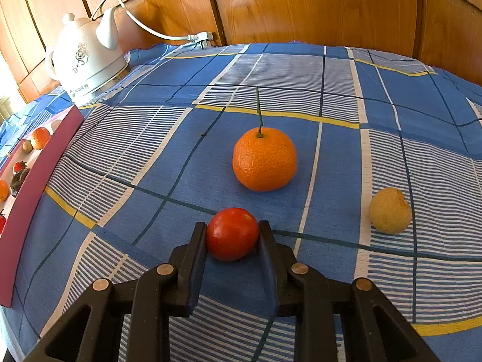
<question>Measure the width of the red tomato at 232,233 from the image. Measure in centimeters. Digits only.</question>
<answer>2.7</answer>
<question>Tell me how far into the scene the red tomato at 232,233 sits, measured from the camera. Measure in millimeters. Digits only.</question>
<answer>103</answer>
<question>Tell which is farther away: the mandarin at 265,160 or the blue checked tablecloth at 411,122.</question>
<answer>blue checked tablecloth</answer>
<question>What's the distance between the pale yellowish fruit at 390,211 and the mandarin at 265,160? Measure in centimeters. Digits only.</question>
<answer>7.9</answer>
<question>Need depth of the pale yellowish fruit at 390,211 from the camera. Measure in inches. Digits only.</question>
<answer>3.7</answer>
